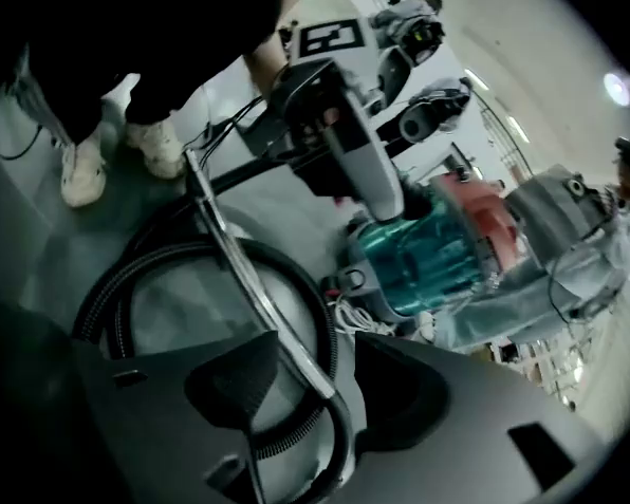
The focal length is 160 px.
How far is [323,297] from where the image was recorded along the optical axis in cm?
33.7

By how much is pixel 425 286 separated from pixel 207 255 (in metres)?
0.458

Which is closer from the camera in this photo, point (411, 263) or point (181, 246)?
point (181, 246)

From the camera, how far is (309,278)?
1.120ft

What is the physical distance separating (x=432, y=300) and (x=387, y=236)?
0.631 feet

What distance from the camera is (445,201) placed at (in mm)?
265

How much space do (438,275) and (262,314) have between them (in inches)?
13.81

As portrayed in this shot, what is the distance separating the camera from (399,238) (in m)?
0.359

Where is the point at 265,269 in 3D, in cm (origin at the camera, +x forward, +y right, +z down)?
(33.2, -10.5, 3.8)

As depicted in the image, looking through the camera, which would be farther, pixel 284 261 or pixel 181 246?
pixel 284 261

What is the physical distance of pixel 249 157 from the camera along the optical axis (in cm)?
48.0

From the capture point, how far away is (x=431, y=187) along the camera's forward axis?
0.301 m

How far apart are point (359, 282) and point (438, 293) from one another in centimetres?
18.3

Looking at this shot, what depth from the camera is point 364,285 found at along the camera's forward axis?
1.134 feet

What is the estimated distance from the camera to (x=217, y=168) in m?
0.387

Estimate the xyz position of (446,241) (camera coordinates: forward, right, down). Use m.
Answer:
(0.268, 0.263, -0.022)

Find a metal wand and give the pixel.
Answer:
[246,278]

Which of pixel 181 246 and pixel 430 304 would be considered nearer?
pixel 181 246
